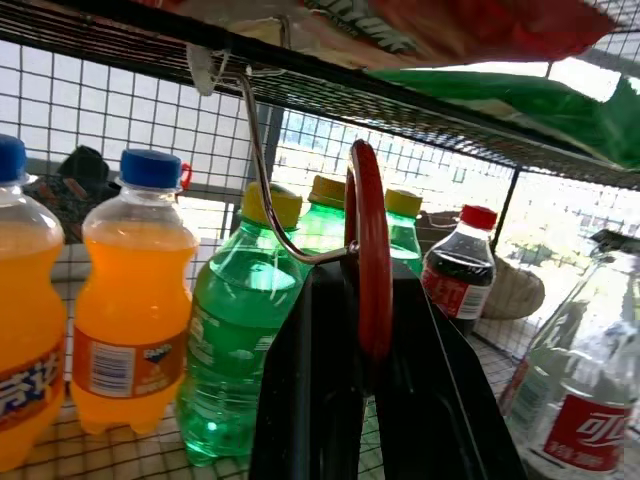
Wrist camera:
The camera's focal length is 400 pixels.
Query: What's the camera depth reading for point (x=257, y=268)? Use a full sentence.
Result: Point (x=257, y=268) has a depth from the camera of 0.201 m.
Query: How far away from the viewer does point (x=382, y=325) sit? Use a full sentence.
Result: Along the camera's viewing axis, point (x=382, y=325) is 0.064 m out.
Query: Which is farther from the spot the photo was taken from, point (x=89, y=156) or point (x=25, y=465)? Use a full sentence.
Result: Of the pair point (x=89, y=156) and point (x=25, y=465), the one farther out is point (x=89, y=156).
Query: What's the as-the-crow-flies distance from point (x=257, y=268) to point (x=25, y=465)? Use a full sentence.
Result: Going straight from point (x=257, y=268) to point (x=25, y=465) covers 0.158 m.
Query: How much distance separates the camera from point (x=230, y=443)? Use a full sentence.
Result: Seen from the camera, point (x=230, y=443) lies at a depth of 0.223 m.
